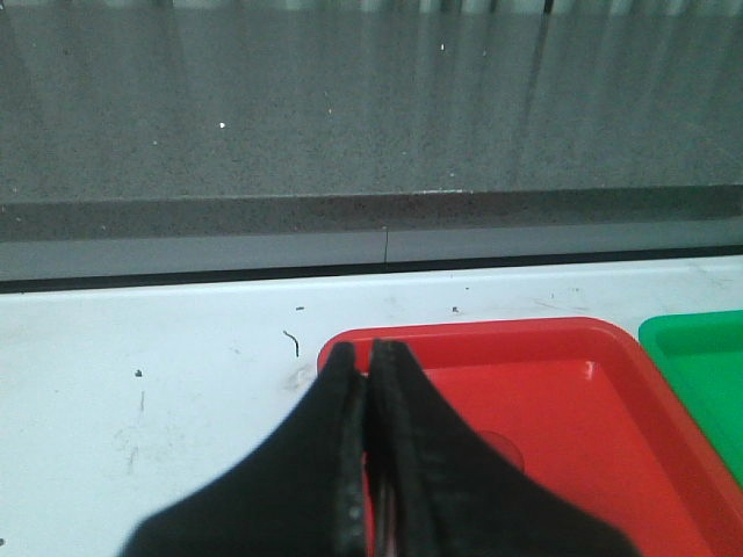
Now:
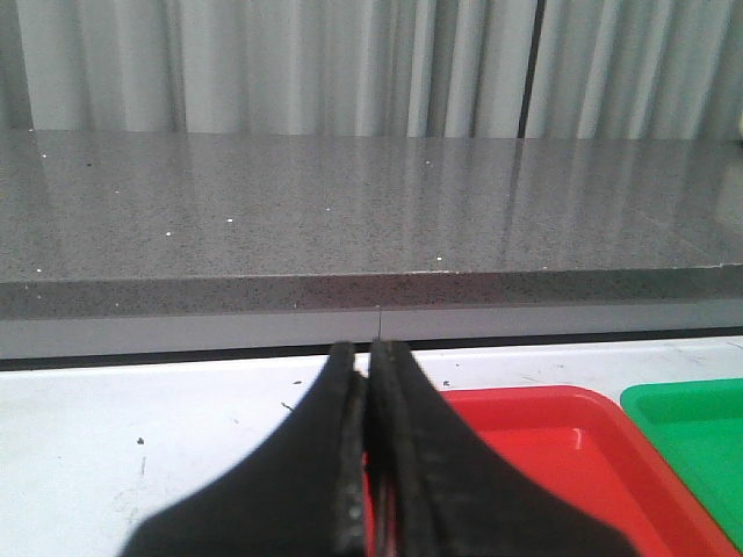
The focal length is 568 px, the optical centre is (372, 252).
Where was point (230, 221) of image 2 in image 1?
[222, 125]
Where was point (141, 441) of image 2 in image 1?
[139, 373]
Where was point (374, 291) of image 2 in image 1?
[380, 212]
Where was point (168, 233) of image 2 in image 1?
[155, 142]
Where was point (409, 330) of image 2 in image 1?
[418, 250]
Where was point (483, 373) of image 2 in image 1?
[494, 297]
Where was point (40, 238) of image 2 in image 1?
[15, 148]
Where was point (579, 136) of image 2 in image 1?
[613, 11]
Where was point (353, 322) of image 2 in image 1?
[358, 243]
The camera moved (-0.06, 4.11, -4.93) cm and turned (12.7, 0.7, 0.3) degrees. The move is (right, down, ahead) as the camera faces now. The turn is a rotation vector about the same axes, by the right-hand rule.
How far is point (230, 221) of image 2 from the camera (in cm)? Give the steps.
Same point in image 1: (222, 125)
Lens distortion: small
Corrected for the turn = (222, 125) rotated by (-12.7, -0.7, -0.3) degrees = (218, 254)
Disparity in y = 254 - 221 = 33 px
Pixels from centre = 254 - 252 = 2 px
Depth = (focal length * move down - pixels from centre * move ahead) / disparity = (568 * 4.11 - 2 * (-4.93)) / 33 = (2334.48 - (-9.86)) / 33 = 2344.34 / 33 = 71.0 cm
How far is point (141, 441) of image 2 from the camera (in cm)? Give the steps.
Same point in image 1: (139, 373)
Lens distortion: small
Corrected for the turn = (139, 373) rotated by (-12.7, -0.7, -0.3) degrees = (113, 516)
Disparity in y = 516 - 441 = 75 px
Pixels from centre = 516 - 252 = 264 px
Depth = (focal length * move down - pixels from centre * move ahead) / disparity = (568 * 4.11 - 264 * (-4.93)) / 75 = (2334.48 - (-1301.52)) / 75 = 3636 / 75 = 48.5 cm
